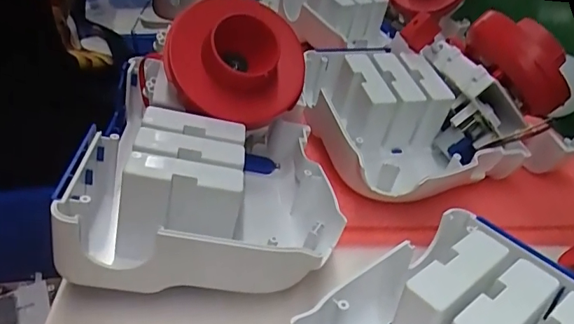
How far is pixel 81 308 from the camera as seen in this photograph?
246mm

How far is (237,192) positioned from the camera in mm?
240

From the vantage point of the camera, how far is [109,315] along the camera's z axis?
0.810ft

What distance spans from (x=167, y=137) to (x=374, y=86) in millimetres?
154

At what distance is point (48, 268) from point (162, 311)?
0.45 meters

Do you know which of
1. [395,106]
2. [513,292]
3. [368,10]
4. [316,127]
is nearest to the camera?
[513,292]

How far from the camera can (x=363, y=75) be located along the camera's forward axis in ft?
1.13

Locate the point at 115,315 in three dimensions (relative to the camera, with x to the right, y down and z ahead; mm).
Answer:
(-88, 78, 247)

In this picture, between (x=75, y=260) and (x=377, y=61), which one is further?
(x=377, y=61)

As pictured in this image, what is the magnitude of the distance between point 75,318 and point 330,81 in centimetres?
24.8

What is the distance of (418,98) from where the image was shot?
0.34 m

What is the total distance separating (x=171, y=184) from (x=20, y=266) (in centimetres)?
48.1

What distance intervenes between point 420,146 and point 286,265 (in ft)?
0.57

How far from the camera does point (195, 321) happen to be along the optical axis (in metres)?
0.25

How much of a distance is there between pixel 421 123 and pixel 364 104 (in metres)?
0.05

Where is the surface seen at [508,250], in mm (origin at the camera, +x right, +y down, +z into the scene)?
(104, 41, 225)

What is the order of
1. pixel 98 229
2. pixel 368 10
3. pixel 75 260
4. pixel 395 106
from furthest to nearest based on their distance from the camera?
1. pixel 368 10
2. pixel 395 106
3. pixel 98 229
4. pixel 75 260

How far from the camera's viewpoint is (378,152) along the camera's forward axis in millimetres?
364

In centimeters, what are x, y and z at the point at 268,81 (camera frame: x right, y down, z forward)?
(-1.2, -5.0, 30.0)

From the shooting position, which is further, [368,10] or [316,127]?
[368,10]

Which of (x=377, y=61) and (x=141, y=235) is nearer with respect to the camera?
(x=141, y=235)

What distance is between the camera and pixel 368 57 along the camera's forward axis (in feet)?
1.20

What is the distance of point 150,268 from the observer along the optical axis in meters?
0.24
